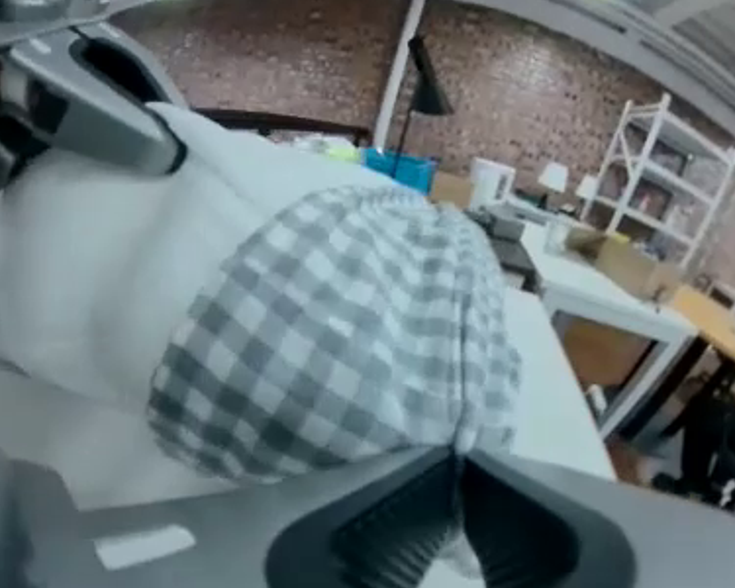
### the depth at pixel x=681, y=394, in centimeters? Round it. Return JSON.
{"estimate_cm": 134}

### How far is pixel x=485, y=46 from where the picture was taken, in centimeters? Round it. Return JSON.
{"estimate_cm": 210}

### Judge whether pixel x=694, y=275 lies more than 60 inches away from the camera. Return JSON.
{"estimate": true}

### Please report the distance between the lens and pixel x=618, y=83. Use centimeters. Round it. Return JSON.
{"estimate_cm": 177}

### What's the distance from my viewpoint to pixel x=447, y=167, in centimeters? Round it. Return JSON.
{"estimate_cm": 267}

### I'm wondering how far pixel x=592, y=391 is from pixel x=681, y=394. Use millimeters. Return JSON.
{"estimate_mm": 1077}

